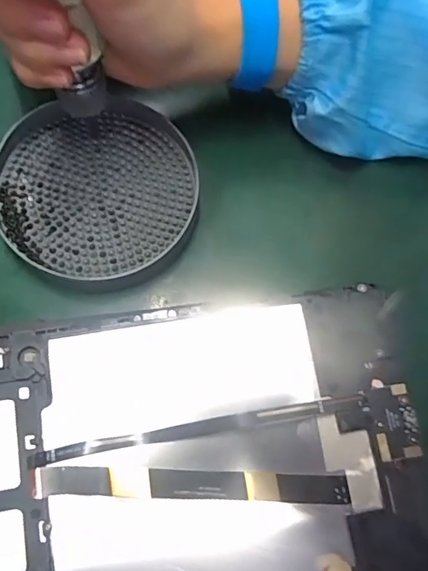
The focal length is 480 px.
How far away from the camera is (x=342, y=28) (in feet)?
0.868

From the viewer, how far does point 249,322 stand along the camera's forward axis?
0.252m

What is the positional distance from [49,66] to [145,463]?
18.7 centimetres

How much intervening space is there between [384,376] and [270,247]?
10.6 cm

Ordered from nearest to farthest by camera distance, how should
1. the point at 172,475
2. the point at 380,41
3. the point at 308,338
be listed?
1. the point at 172,475
2. the point at 308,338
3. the point at 380,41

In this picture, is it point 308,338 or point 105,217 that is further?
point 105,217

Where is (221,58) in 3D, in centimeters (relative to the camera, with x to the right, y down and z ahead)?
(0.5, -11.2, 26.3)

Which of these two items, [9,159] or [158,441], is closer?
[158,441]

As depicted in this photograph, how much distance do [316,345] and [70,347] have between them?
127mm

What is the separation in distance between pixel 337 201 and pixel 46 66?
0.177 meters

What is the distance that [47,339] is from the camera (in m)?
0.245

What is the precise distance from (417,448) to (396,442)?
0.011 meters

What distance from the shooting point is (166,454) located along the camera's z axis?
226mm

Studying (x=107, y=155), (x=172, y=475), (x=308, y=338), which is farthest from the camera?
(x=107, y=155)

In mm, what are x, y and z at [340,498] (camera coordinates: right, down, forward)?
(62, 105, 219)

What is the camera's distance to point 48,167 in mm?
301

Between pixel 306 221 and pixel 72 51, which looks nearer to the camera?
pixel 72 51

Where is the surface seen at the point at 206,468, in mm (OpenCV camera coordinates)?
(-4, 91, 224)

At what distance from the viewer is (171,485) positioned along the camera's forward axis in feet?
0.716

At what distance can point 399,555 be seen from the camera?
209 millimetres

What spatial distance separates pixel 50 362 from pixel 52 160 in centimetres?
12.9

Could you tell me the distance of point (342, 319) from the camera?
9.85 inches

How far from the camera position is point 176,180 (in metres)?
0.301
